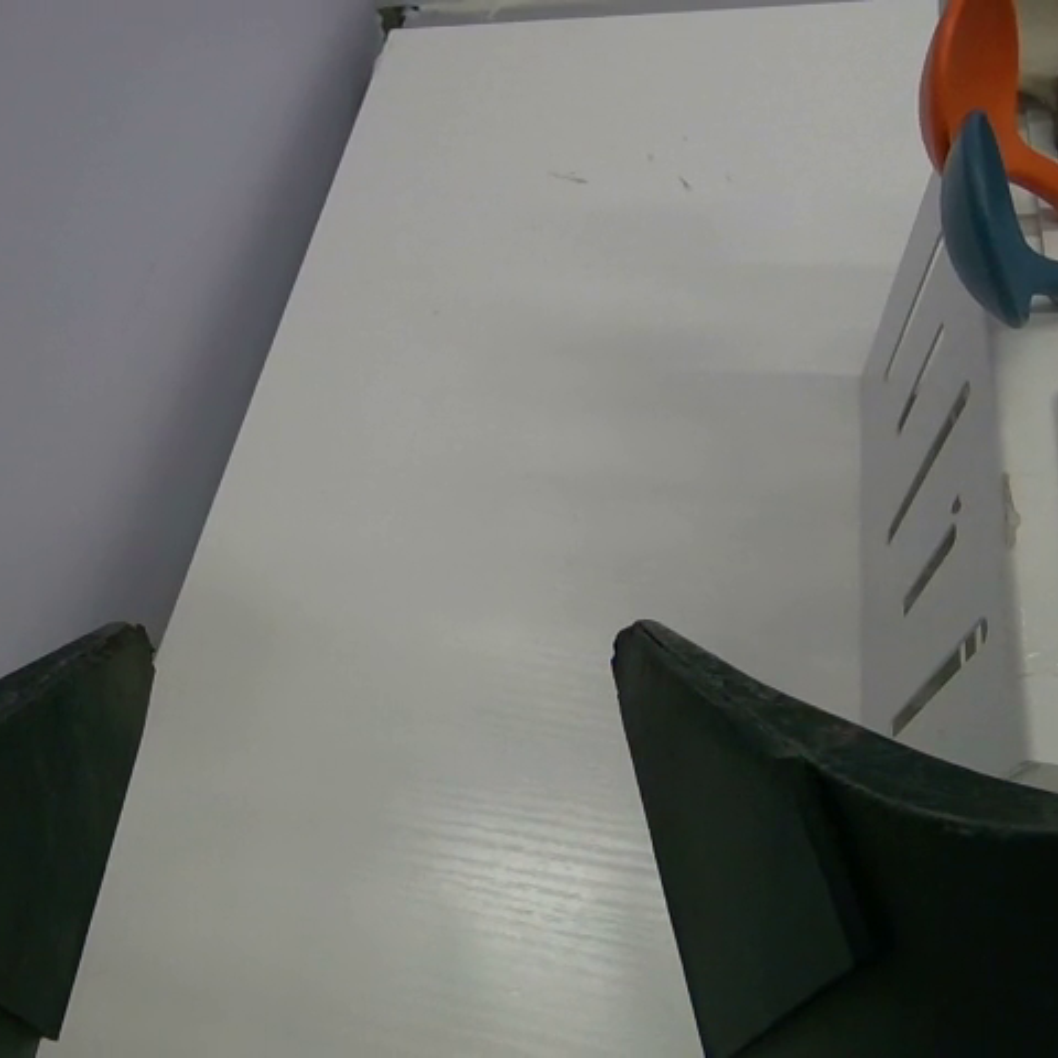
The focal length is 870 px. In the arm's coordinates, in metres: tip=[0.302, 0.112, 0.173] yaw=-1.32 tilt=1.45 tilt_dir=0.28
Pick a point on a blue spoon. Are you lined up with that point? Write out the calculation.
Blue spoon: pixel (1006, 274)
Where the gripper would land if it went straight down: (501, 843)
Gap right in the picture ~ 0.117 m
Gap up in the picture ~ 0.058 m
Picture right, in the arm's axes = (cos(yaw), sin(yaw)) = (cos(-1.32), sin(-1.32)) = (0.248, -0.969)
Picture up, in the arm's axes = (-sin(yaw), cos(yaw)) = (0.969, 0.248)
Move = gap right * picture right + gap up * picture up = 0.117 * (0.248, -0.969) + 0.058 * (0.969, 0.248) = (0.085, -0.099) m
Goal = tip + move = (0.302, 0.112) + (0.085, -0.099) = (0.387, 0.013) m
Length of the move = sqrt(0.085**2 + (-0.099)**2) = 0.130 m
Lined up (within 0.02 m)? 0.130 >= 0.02, so no
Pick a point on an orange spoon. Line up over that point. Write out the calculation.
Orange spoon: pixel (970, 65)
Where the gripper would land if it went straight down: (501, 843)
Gap right in the picture ~ 0.122 m
Gap up in the picture ~ 0.101 m
Picture right, in the arm's axes = (cos(yaw), sin(yaw)) = (cos(-1.32), sin(-1.32)) = (0.248, -0.969)
Picture up, in the arm's axes = (-sin(yaw), cos(yaw)) = (0.969, 0.248)
Move = gap right * picture right + gap up * picture up = 0.122 * (0.248, -0.969) + 0.101 * (0.969, 0.248) = (0.128, -0.093) m
Goal = tip + move = (0.302, 0.112) + (0.128, -0.093) = (0.430, 0.019) m
Length of the move = sqrt(0.128**2 + (-0.093)**2) = 0.158 m
Lined up to begin with (within 0.02 m)? 0.158 >= 0.02, so no
